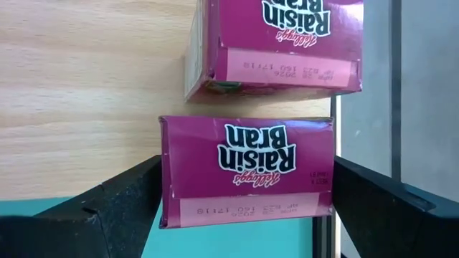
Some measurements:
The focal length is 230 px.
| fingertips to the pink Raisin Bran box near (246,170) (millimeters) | 22 |
